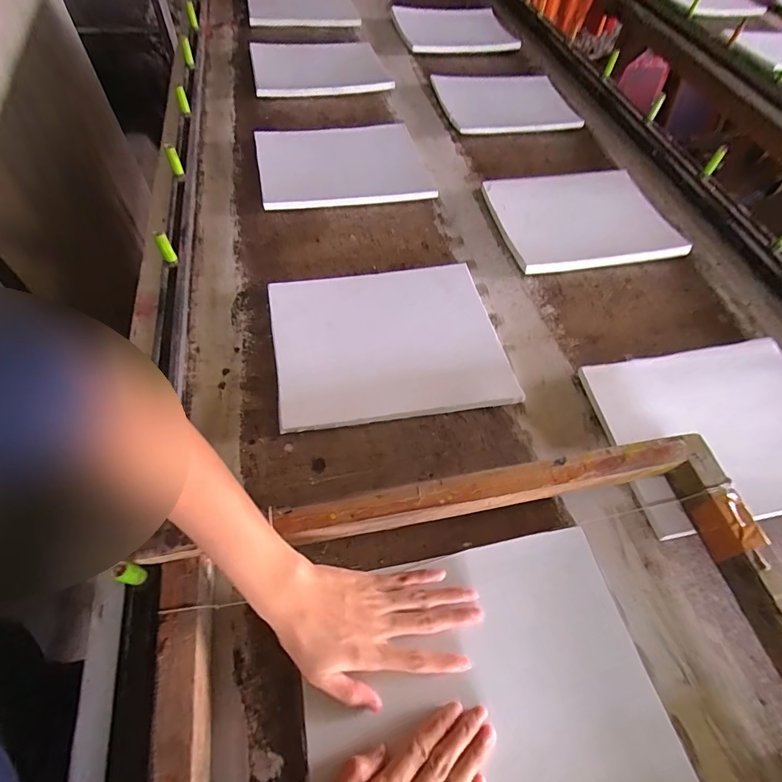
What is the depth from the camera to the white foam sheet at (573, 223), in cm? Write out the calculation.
Opposite edges: (481, 186), (690, 251)
True size across the view ≈ 35.1 cm
Size in the image = sqrt((690 - 481)^2 + (251 - 186)^2) = 219 px
Focal length ≈ 430 px
Depth = focal length * true size / size in the image = 430 * 35.1 / 219 = 68.9 cm
